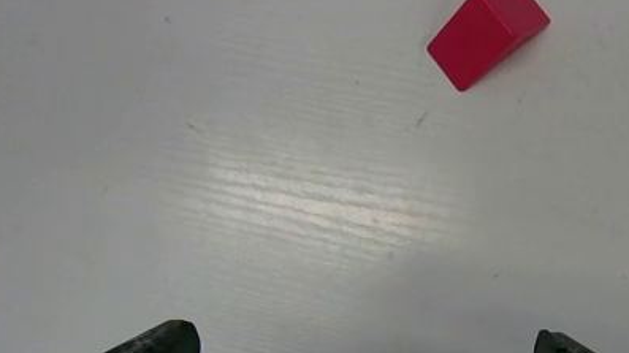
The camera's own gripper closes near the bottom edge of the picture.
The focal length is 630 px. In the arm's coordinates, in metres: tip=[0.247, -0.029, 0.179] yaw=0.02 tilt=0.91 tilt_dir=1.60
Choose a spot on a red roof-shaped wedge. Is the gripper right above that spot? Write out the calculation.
Red roof-shaped wedge: pixel (488, 34)
Where the gripper would land: (377, 310)
Error right in the picture ≈ 0.051 m
Error up in the picture ≈ 0.130 m
Picture right, in the arm's axes = (cos(yaw), sin(yaw)) = (cos(0.02), sin(0.02)) = (1.000, 0.020)
Picture up, in the arm's axes = (-sin(yaw), cos(yaw)) = (-0.020, 1.000)
Move = error right × picture right + error up × picture up = 0.051 × (1.000, 0.020) + 0.130 × (-0.020, 1.000) = (0.048, 0.131) m
Goal = tip + move = (0.247, -0.029) + (0.048, 0.131) = (0.295, 0.102) m
Length of the move = √(0.048² + 0.131²) = 0.140 m
Lined up (within 0.02 m)? 0.140 ≥ 0.02, so no
